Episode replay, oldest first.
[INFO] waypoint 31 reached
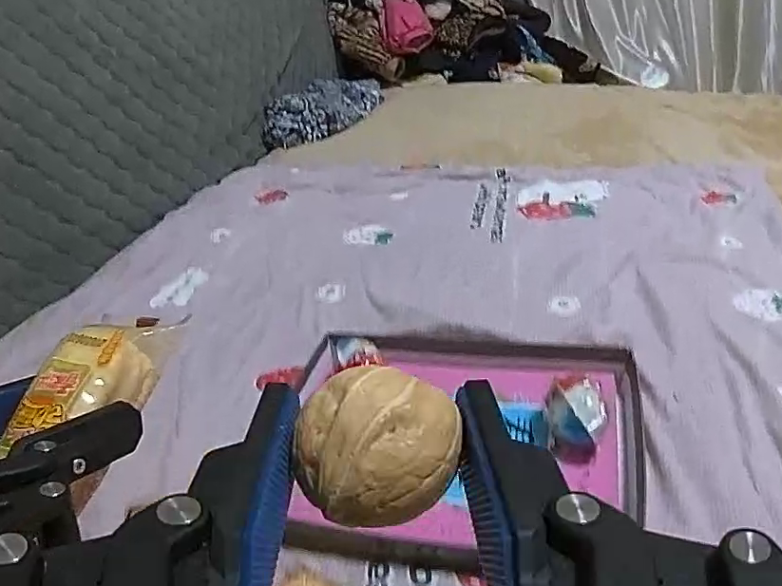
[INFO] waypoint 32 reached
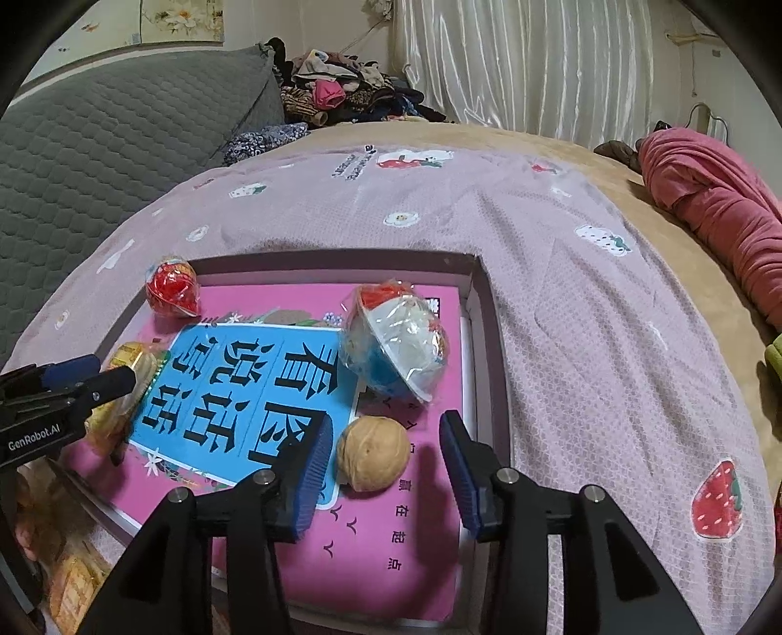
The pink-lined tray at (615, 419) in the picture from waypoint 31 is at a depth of 46.4 centimeters.
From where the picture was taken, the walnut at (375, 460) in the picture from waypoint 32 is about 11.6 centimeters away.
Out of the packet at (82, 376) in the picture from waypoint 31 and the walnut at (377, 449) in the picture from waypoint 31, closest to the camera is the walnut.
